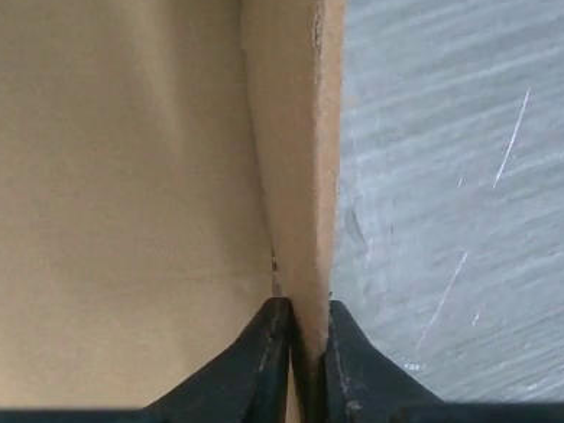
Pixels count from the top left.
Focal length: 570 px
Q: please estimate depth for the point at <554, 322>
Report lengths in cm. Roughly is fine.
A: Somewhere near 20cm.
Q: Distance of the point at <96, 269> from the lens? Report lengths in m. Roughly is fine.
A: It's roughly 0.15m from the lens.
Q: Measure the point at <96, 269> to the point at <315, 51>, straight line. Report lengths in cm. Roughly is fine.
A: Best guess: 9cm.
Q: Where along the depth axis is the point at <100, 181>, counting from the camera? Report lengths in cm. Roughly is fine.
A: Roughly 15cm from the viewpoint.
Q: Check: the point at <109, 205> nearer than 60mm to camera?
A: No
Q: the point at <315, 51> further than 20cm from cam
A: No
